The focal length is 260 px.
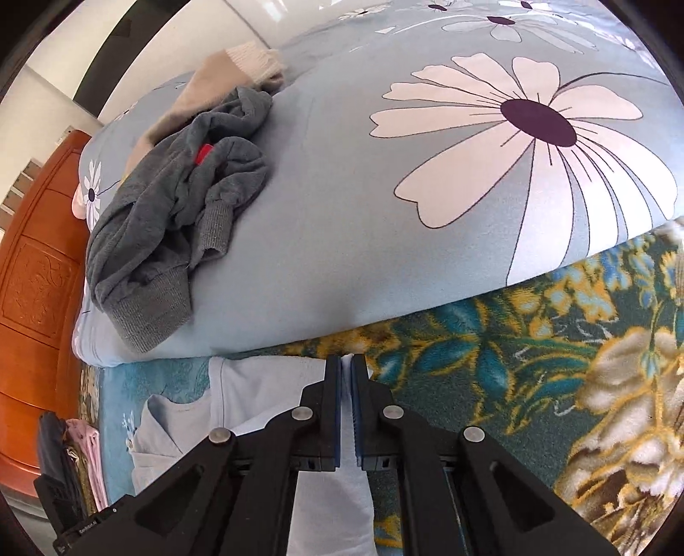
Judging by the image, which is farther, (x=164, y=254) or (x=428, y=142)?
(x=164, y=254)

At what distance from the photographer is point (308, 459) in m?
0.066

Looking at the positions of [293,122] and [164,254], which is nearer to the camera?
[164,254]

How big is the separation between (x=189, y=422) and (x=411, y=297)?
0.776ft

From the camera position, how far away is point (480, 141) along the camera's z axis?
10.2 centimetres

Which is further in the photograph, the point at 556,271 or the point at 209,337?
the point at 209,337

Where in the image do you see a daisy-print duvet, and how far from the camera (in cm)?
(426, 213), 11.1 cm

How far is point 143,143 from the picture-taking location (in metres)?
0.305

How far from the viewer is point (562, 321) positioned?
10.0 centimetres

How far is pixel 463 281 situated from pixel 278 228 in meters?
0.115

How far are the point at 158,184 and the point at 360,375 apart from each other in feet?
0.630

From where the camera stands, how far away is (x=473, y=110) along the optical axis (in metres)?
0.111

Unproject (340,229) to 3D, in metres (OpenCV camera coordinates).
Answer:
(0.000, -0.033, 0.135)

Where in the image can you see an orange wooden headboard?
(35,278)

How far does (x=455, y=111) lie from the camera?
11.8 cm

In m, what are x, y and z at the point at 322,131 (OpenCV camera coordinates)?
(-0.015, -0.130, 0.182)

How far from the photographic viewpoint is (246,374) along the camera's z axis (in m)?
0.179

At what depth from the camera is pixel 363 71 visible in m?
0.197

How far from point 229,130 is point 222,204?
0.076m

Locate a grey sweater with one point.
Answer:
[170, 222]
